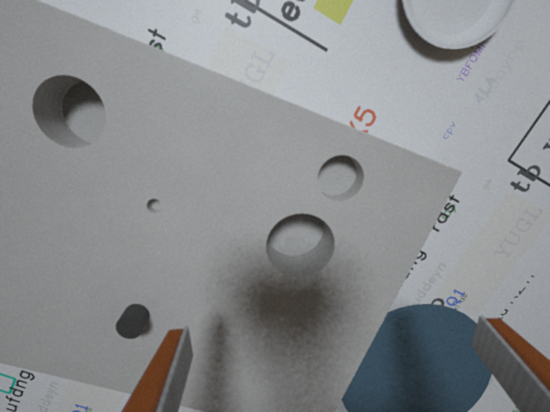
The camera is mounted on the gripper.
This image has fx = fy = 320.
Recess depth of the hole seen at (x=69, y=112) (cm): 2.0 centimeters
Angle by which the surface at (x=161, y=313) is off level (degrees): 0°
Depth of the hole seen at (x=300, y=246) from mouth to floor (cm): 2.5 centimeters
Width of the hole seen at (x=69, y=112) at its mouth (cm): 2.8 centimeters
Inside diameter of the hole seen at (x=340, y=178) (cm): 2.0 centimeters
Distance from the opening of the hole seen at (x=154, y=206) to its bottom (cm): 0.5 centimeters
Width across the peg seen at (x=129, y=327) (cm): 1.2 centimeters
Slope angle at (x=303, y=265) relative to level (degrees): 90°
